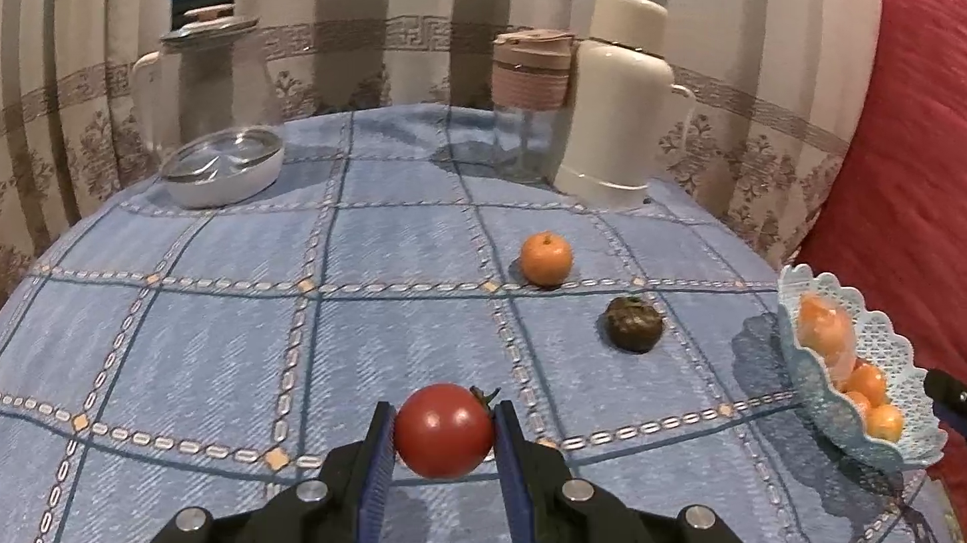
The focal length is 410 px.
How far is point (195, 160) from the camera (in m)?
0.38
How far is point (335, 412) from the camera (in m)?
0.20
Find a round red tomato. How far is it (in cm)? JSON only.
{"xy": [444, 429], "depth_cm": 11.1}
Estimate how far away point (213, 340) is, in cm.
22.1
